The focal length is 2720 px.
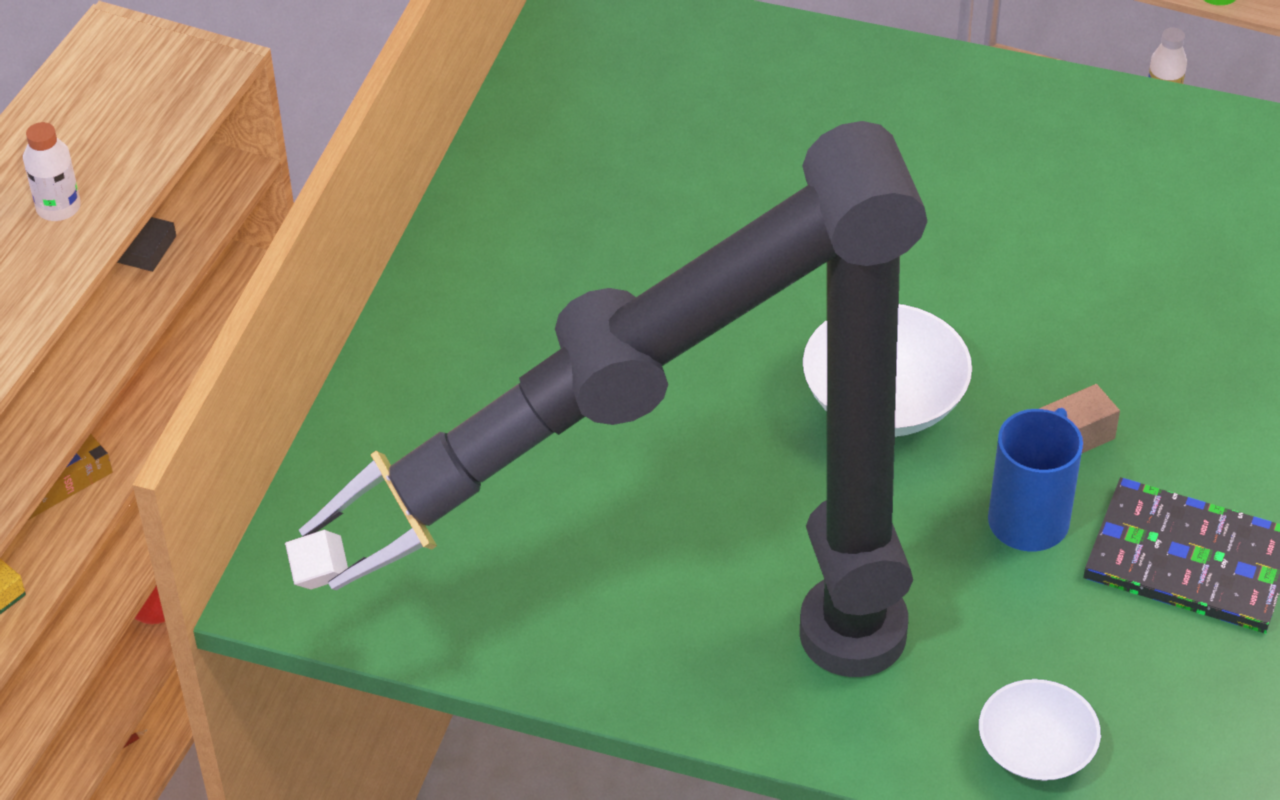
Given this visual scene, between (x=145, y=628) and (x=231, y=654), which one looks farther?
(x=145, y=628)

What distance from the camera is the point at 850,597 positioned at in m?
2.356

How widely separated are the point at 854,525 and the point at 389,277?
26.98 inches

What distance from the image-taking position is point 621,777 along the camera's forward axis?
11.109 ft

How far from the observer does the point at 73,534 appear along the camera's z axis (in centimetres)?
301.5

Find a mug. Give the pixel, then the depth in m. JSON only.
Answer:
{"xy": [1035, 479], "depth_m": 2.455}

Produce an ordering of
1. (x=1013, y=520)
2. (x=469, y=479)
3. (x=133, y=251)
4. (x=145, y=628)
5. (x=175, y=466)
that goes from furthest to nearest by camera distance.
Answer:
(x=145, y=628) > (x=133, y=251) > (x=1013, y=520) > (x=175, y=466) > (x=469, y=479)

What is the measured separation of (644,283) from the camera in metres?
2.769

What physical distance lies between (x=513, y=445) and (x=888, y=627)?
1.485 ft

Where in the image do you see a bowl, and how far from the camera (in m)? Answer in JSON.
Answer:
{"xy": [1039, 729], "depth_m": 2.395}

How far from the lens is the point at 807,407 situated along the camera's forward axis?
2654 mm

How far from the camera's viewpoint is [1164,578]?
249.0cm

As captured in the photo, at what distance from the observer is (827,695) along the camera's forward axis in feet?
7.963

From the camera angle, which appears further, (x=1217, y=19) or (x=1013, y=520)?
(x=1217, y=19)

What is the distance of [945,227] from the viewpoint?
2816mm

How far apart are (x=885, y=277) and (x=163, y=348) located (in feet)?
4.414

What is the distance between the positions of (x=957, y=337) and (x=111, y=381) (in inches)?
36.77

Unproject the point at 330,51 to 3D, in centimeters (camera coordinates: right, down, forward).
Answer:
(-48.9, -55.1, 429.9)

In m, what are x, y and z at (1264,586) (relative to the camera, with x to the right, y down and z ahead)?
(0.570, 0.170, 2.483)
